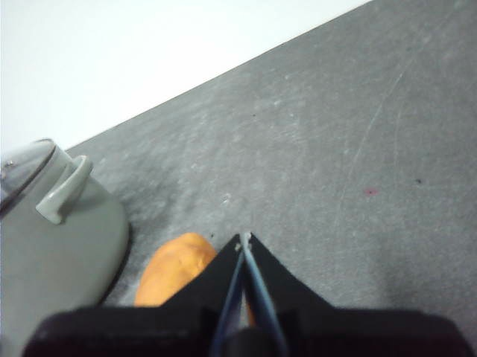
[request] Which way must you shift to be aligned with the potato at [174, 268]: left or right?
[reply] left
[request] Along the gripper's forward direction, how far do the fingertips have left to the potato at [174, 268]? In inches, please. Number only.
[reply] 2.9
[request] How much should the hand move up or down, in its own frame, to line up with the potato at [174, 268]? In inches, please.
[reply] 2.6 down
